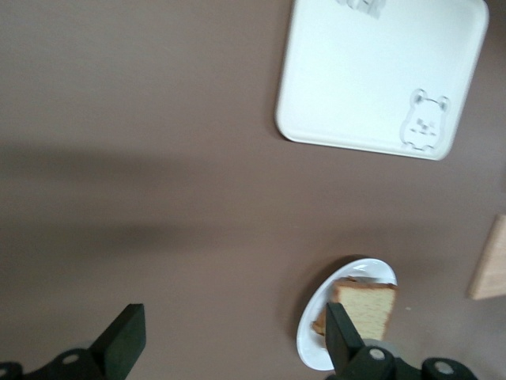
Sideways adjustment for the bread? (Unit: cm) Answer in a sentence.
To be in line with the bread, the fingertips should slide 19.2 cm right.
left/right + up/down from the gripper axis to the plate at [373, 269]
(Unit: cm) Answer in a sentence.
The alignment correction needed for the plate at [373, 269] in the gripper's own frame is 21.6 cm right and 10.3 cm down.
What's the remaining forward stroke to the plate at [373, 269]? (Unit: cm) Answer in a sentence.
For the fingertips to be even with the plate at [373, 269], the arm must advance 36.2 cm.
